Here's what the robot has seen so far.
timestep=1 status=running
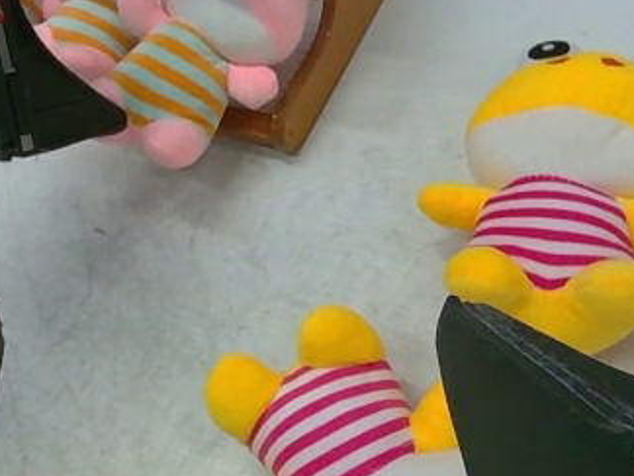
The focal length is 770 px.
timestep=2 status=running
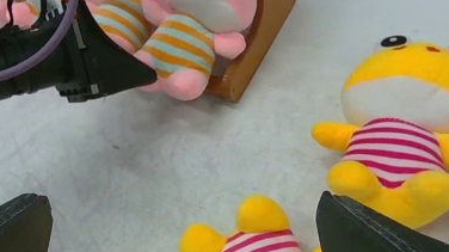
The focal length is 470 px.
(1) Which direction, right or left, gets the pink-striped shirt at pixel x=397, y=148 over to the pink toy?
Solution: left
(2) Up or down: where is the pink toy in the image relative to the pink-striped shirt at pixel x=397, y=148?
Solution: up
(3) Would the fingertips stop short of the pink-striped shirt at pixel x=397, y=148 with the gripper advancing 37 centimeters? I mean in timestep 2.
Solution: no
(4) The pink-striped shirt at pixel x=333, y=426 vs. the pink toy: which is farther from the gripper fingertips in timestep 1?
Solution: the pink toy
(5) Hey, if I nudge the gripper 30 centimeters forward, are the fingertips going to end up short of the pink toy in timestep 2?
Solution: yes
